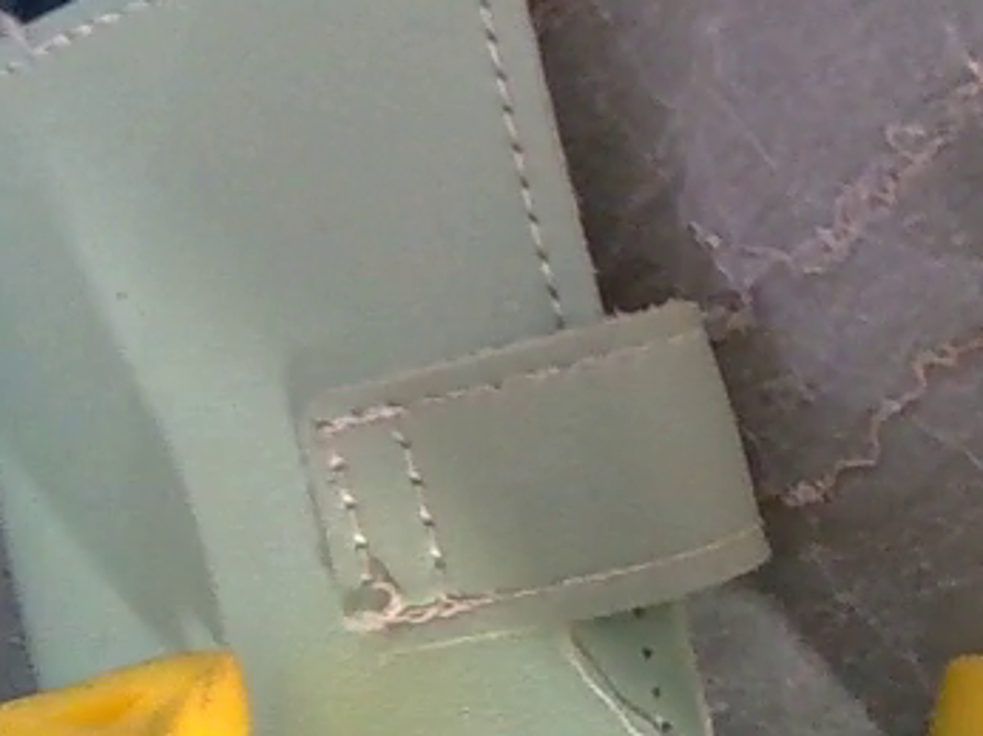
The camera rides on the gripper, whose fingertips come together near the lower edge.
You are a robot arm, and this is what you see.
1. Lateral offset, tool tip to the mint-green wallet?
For the mint-green wallet: 2.3 centimeters left.
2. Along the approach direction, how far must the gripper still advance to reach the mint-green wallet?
Around 1.0 centimeters forward.
